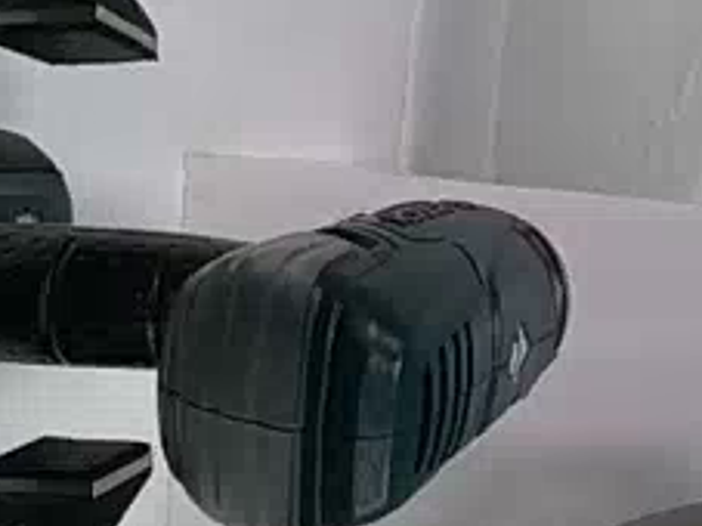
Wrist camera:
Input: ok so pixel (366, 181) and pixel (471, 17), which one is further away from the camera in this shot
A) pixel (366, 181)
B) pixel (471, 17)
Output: B)
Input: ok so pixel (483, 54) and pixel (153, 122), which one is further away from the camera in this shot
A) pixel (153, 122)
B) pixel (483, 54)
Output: B)
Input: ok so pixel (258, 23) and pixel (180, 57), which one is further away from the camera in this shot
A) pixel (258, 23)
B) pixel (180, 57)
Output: A)
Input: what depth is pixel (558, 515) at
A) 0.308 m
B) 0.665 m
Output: A)
